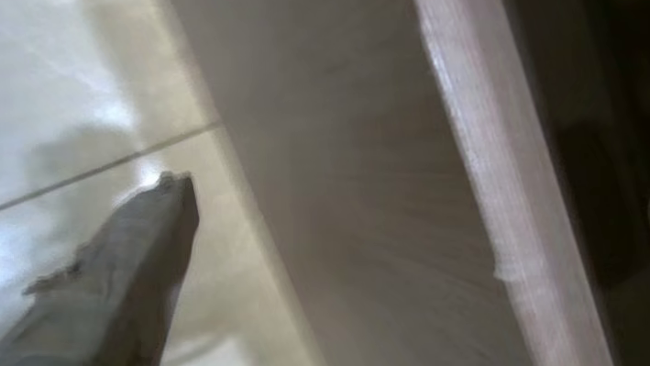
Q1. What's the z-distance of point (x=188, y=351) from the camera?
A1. approximately 0.51 m

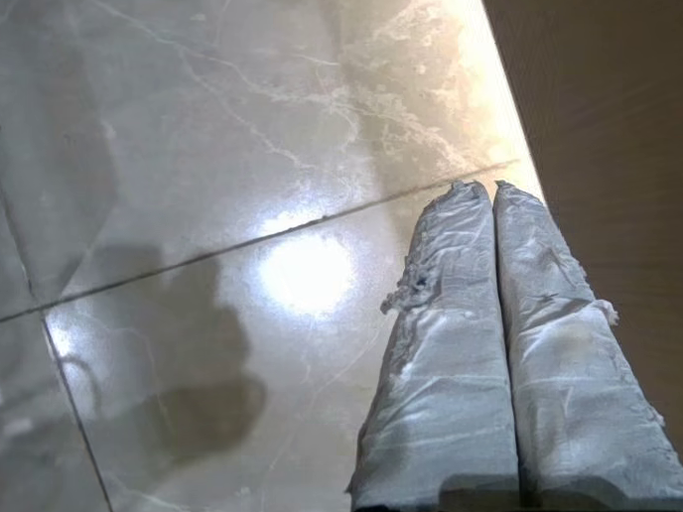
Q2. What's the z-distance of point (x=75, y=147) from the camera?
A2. approximately 0.63 m

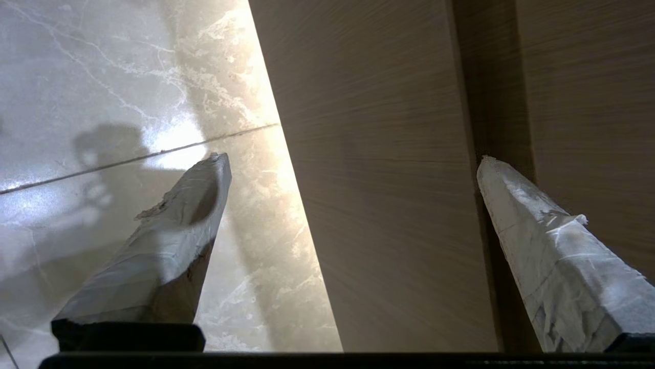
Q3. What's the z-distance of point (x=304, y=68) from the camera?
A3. approximately 0.30 m

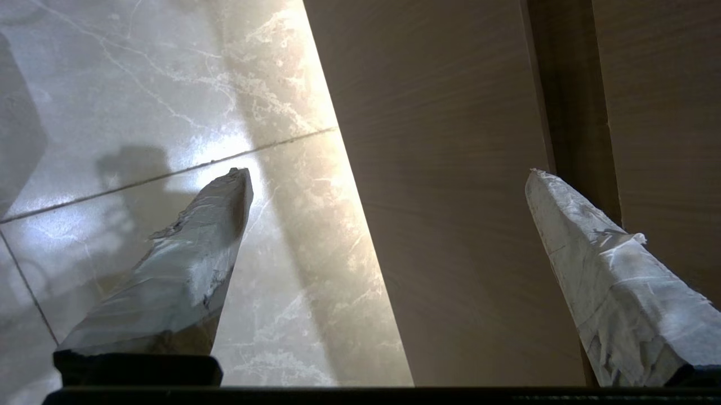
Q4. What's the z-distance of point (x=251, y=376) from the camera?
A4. approximately 0.61 m

